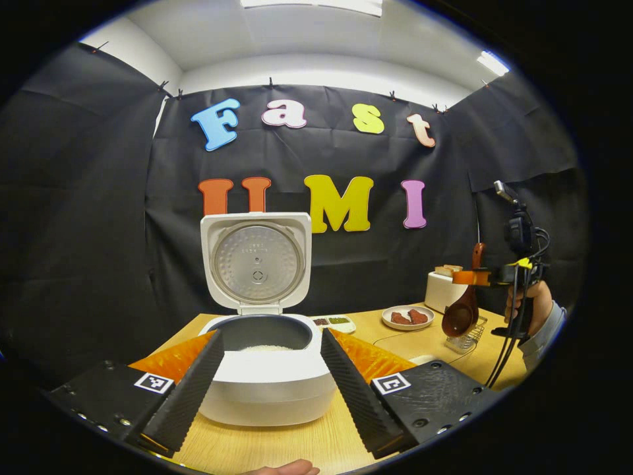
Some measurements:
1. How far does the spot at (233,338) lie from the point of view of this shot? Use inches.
About 14.3 inches.
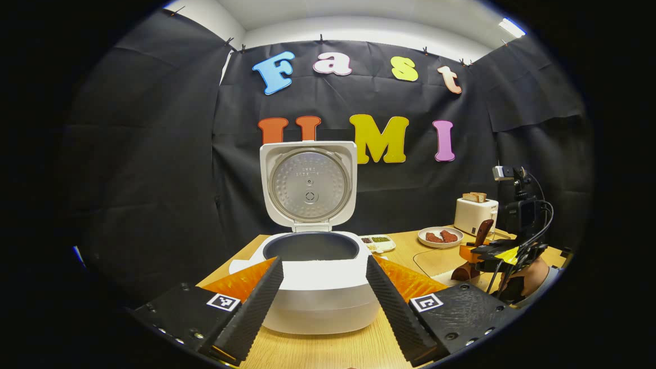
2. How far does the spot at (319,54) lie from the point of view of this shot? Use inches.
About 30.4 inches.
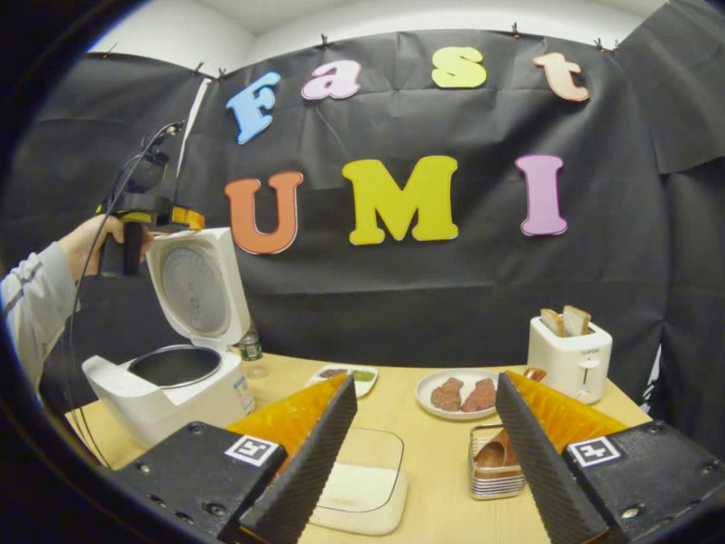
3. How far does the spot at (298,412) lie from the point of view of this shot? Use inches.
About 4.3 inches.
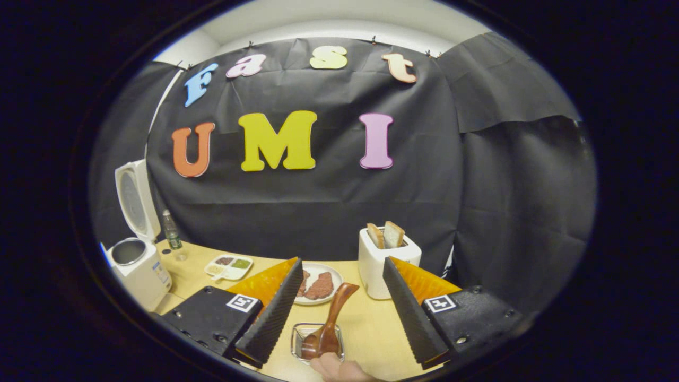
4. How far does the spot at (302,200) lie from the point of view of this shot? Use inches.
About 29.4 inches.
